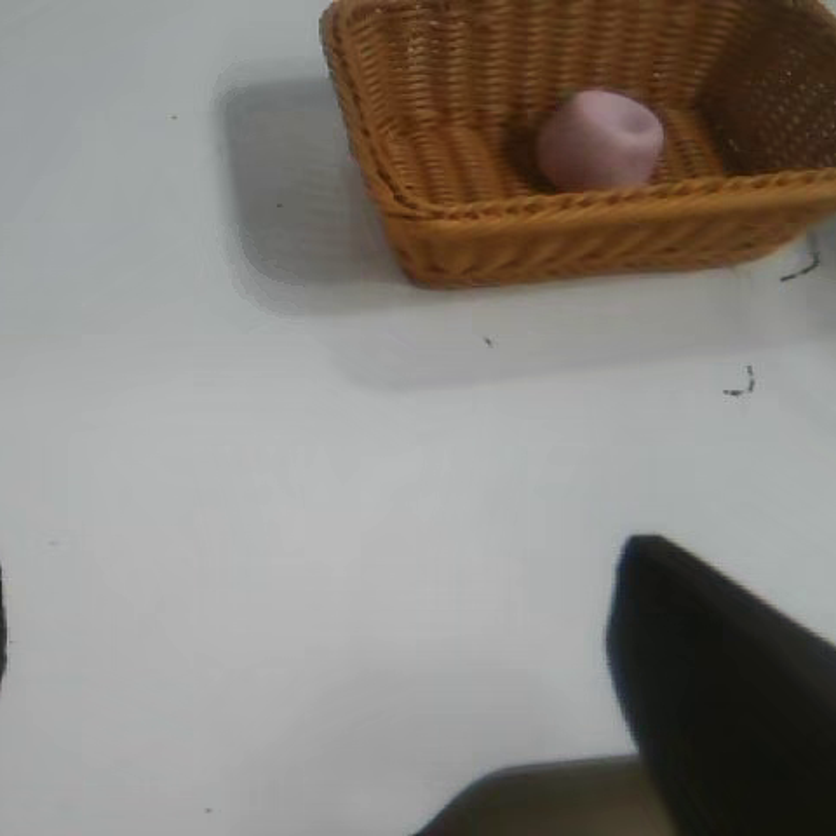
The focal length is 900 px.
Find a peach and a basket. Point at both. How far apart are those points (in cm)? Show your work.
Peach: at (598, 141), depth ~ 44.1 cm
Basket: at (584, 244), depth ~ 40.5 cm
Difference across the image ~ 5.9 cm
Depth difference = 44.1 - 40.5 = 3.6 cm
Total distance = sqrt(difference across the image**2 + depth difference**2) = sqrt(5.9**2 + 3.6**2) = 6.9 cm
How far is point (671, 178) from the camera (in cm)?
48.4
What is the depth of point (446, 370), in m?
0.410
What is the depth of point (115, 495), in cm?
37.0
